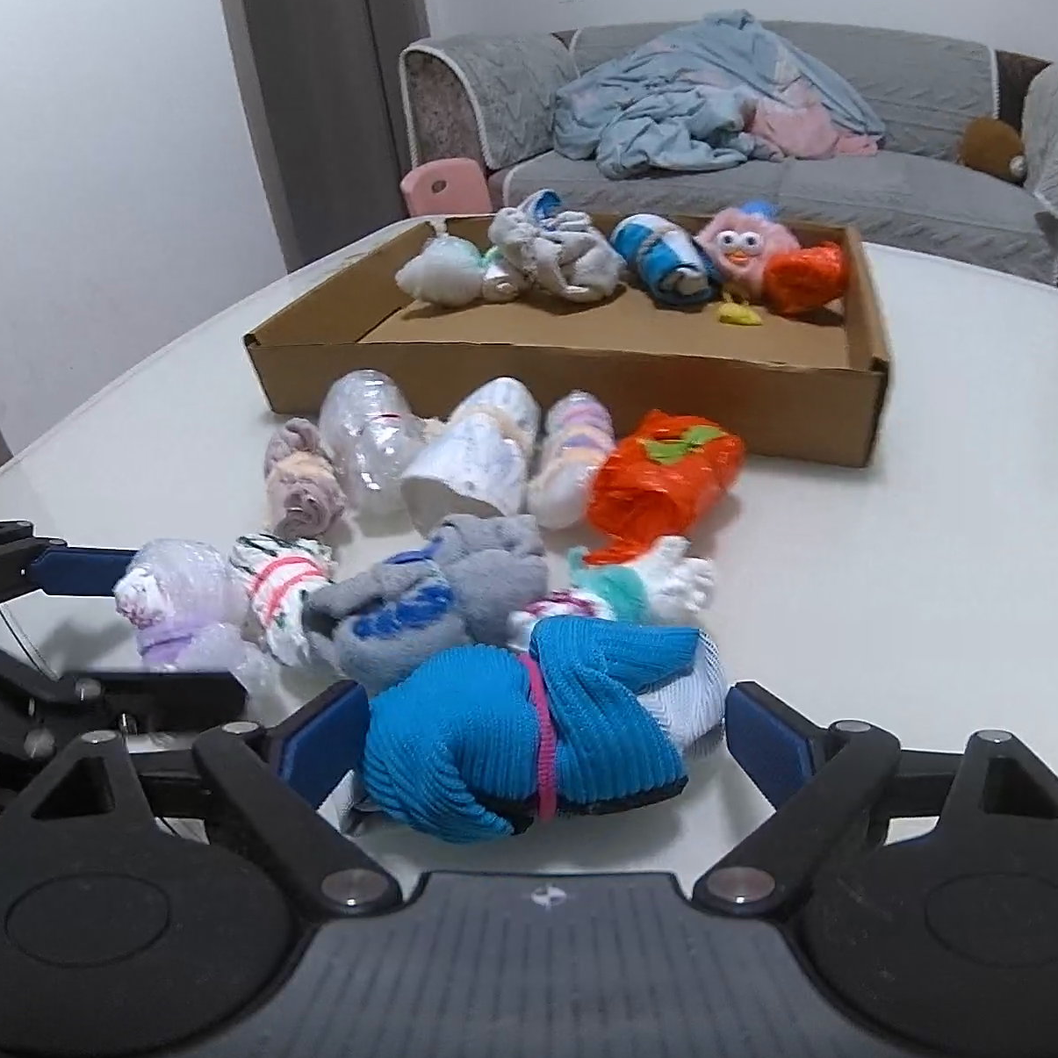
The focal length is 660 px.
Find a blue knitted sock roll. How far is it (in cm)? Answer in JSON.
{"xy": [525, 737], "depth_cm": 12.1}
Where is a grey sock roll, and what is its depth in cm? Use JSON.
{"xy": [437, 605], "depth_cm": 17.9}
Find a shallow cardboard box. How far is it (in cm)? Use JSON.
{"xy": [551, 368], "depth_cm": 27.2}
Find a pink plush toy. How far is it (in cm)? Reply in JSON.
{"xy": [744, 241], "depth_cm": 36.3}
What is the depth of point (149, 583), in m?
0.184
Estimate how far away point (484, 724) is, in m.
0.122
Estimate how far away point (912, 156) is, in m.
1.172
